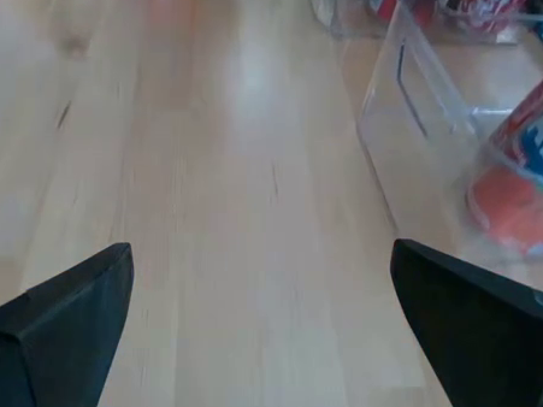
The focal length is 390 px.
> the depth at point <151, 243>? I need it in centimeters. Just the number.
24.5
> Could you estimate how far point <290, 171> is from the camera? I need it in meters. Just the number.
0.299
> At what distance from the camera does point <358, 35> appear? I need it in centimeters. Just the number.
41.5
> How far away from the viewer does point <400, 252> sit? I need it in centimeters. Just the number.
10.9
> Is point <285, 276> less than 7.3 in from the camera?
no
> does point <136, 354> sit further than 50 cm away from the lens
no
